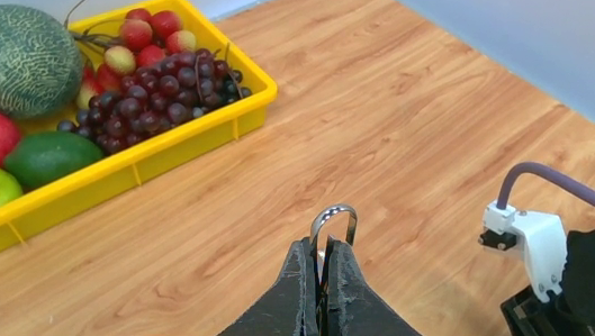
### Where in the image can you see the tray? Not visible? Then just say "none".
(111,179)

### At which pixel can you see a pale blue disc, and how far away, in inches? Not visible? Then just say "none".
none

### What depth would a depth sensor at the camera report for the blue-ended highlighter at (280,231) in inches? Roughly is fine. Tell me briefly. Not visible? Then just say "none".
none

